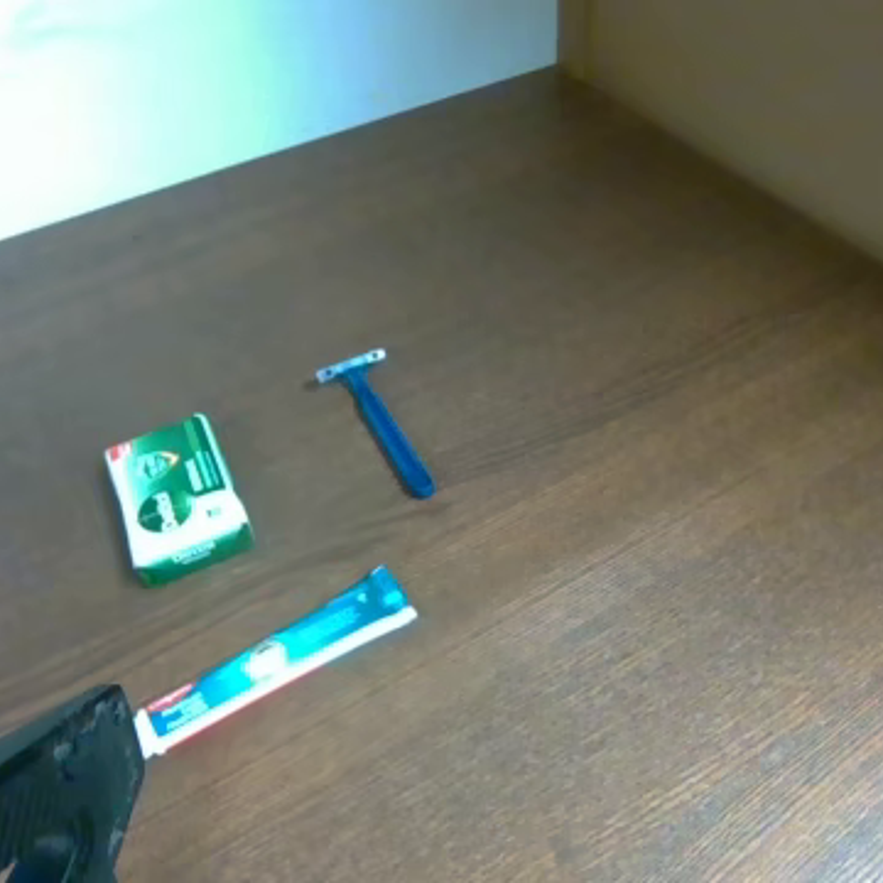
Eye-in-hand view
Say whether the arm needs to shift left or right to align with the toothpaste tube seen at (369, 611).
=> Left for the toothpaste tube seen at (369, 611).
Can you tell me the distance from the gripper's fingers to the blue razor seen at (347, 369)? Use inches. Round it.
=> Something like 17 inches.
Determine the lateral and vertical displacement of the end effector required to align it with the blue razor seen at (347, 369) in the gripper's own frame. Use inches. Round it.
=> Aligning the claw with the blue razor seen at (347, 369) in the gripper frame takes 4 inches to the left and 4 inches down.
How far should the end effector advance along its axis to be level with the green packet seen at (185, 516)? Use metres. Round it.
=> Looks like 0.28 metres.
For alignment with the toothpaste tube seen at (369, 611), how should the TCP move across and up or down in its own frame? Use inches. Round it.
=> The sideways and vertical offset from the gripper's axis to the toothpaste tube seen at (369, 611) is 3 inches to the left and 6 inches down.
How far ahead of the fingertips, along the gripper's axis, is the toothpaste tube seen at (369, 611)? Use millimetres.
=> Looks like 242 millimetres.
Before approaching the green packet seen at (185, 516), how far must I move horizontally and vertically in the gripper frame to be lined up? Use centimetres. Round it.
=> To center the green packet seen at (185, 516) on the tool axis, the gripper moves 17 centimetres to the left and 13 centimetres down.
